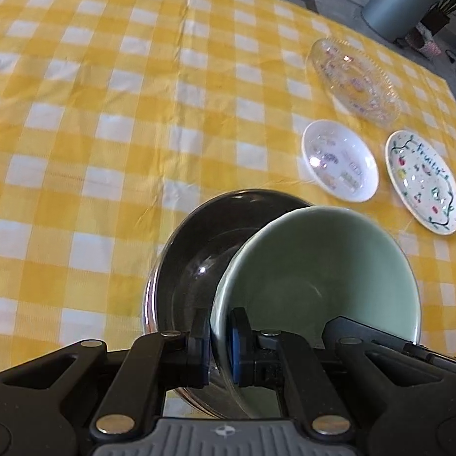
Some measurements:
distance camera the pale green bowl @ (x=321, y=276)
Roughly is fine.
approx. 176 mm
To grasp the small white bowl @ (x=341, y=167), what opening width is needed? Roughly is fine.
approx. 97 mm
Which is the more faraway one, the small white bowl @ (x=341, y=167) or the yellow checked table @ (x=26, y=147)?
the small white bowl
